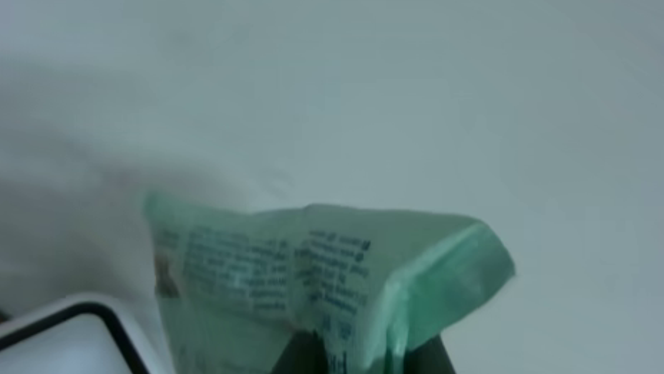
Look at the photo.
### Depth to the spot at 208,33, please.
7.7 inches

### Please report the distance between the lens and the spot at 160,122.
8.6 inches

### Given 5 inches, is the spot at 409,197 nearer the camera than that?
No

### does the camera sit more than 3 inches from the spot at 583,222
Yes

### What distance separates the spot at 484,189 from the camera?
7.9 inches

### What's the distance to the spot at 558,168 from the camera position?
7.5 inches

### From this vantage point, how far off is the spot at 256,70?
7.8 inches

